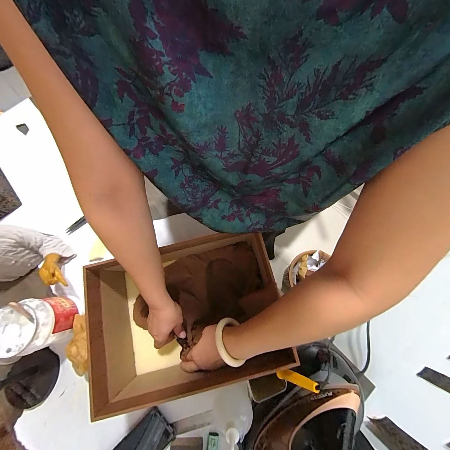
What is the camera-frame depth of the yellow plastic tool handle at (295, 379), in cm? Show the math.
Opposite edges: (276, 371), (319, 389)
Physical size across the view ≈ 8.0 cm
Size in the image = √((319 − 276)² + (389 − 371)²) = 47 px
Focal length ≈ 200 px
Distance = focal length × physical size / size in the image = 200 × 8.0 / 47 = 34.0 cm
